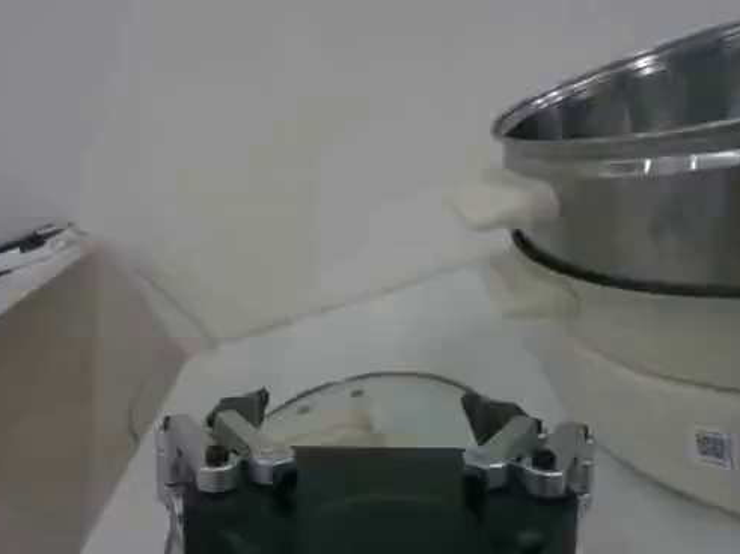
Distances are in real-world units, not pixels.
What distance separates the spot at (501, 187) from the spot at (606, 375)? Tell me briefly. Just about 0.129 meters.
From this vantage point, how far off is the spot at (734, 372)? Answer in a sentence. The camera is 0.241 meters from the spot at (734, 372).
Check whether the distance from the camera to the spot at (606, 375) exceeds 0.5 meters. No
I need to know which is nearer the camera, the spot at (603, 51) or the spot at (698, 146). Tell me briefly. Should be the spot at (698, 146).
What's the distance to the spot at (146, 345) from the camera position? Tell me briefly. Close to 0.725 meters.
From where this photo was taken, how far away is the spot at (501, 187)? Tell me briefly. Roughly 0.295 meters from the viewpoint.
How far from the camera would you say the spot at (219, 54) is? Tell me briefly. Close to 0.590 meters.
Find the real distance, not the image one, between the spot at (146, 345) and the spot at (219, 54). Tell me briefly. Best guess: 0.423 meters.
